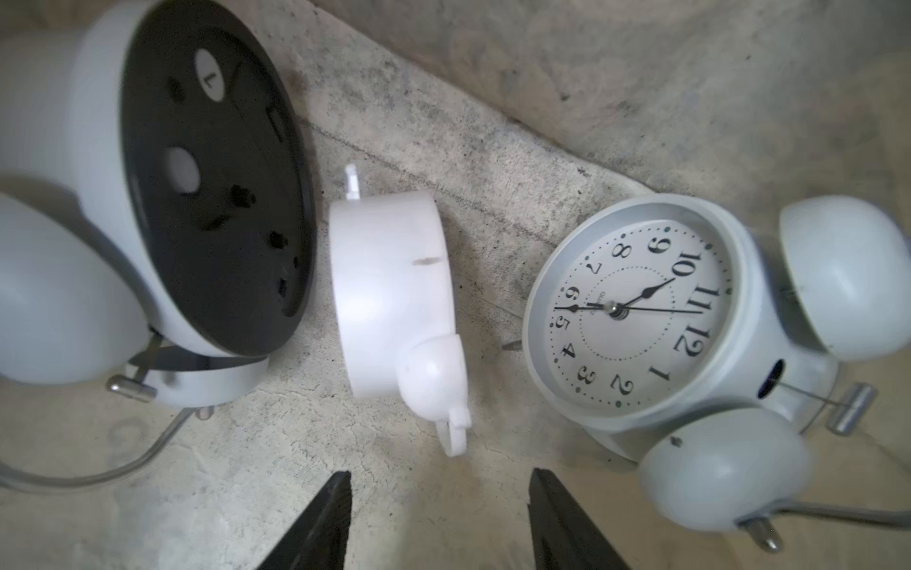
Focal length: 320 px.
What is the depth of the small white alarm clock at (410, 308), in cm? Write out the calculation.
Physical size ≈ 4.1 cm
Opposite edges: (337, 321), (453, 302)
Size in pixels = √((453 − 337)² + (321 − 302)²) = 118 px
Depth = focal length × physical size ÷ size in pixels = 320 × 4.1 ÷ 118 = 11.1 cm
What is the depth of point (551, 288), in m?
0.18
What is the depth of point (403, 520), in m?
0.16
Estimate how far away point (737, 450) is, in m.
0.09
